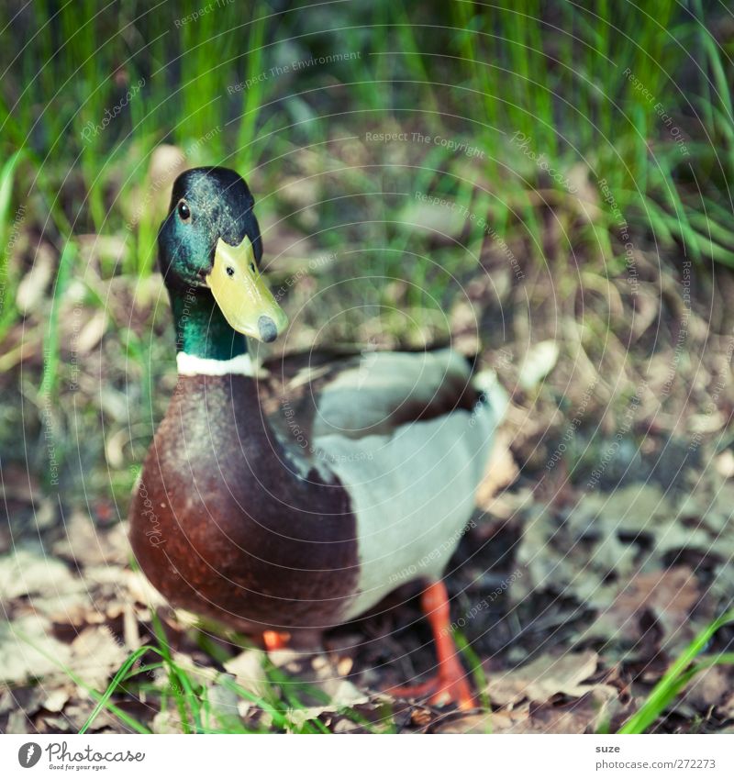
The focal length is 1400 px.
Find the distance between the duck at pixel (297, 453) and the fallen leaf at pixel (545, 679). 20.2 cm.
